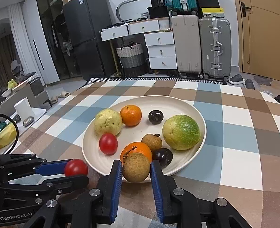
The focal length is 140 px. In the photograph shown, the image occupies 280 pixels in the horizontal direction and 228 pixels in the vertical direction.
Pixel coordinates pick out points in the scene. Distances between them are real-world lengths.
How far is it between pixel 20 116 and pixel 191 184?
84.2 centimetres

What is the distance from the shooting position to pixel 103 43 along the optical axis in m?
1.932

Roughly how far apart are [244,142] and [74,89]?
2436mm

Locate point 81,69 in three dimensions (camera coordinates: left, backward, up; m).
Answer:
(1.007, -2.286, 0.786)

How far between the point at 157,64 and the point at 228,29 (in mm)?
1020

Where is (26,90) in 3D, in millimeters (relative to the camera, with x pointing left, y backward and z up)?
(1063, -1035, 253)

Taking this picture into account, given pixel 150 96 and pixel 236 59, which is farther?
pixel 236 59

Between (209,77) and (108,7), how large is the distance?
1903mm

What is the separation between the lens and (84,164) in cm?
15.6

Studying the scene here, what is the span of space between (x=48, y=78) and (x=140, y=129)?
3505mm

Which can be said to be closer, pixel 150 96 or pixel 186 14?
pixel 150 96

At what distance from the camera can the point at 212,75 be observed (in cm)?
152.4

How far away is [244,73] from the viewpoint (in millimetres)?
1652

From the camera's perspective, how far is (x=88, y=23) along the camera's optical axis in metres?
1.691

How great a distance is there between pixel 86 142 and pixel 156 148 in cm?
11.4

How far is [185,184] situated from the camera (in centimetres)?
15.5

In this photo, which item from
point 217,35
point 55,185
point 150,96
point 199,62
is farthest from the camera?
point 199,62

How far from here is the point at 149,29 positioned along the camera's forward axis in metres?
1.552

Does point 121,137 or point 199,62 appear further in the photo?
point 199,62

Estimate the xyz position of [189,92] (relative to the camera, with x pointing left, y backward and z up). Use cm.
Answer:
(-12.7, -35.2, 5.8)

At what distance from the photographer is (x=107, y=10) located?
185.5cm

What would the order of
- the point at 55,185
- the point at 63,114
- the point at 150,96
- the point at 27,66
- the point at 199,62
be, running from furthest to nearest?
the point at 27,66 → the point at 199,62 → the point at 63,114 → the point at 150,96 → the point at 55,185

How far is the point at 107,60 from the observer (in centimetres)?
208.4
